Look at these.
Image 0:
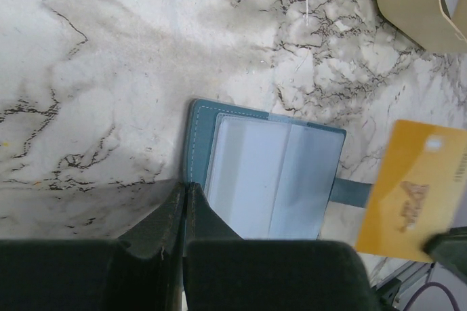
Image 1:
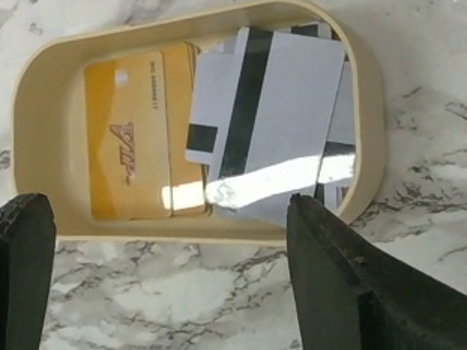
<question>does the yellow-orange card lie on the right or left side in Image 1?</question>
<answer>left</answer>
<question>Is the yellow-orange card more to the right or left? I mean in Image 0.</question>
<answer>right</answer>
